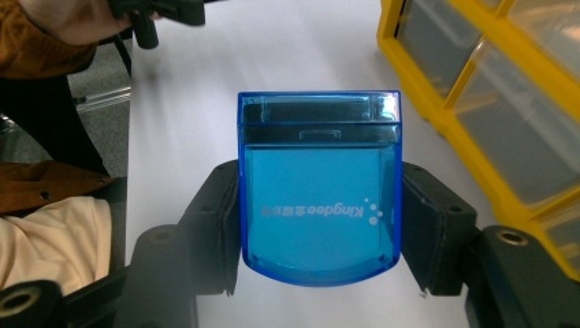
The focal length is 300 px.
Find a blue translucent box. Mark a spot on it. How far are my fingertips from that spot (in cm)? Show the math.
Where the fingertips would meet: at (313, 181), depth ~ 11.2 cm
Blue translucent box: at (320, 164), depth ~ 7.6 cm
Forward = object depth - fingertip depth = 7.6 - 11.2 = -3.6 cm
Right of the fingertips ~ -0.1 cm
Down from the fingertips ~ -0.6 cm
Straight-line distance = sqrt(forward**2 + right**2 + down**2) = sqrt((-3.6)**2 + (-0.1)**2 + (-0.6)**2) = 3.7 cm
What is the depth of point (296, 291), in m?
0.23
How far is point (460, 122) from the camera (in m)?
0.28
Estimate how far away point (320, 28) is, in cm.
41.0
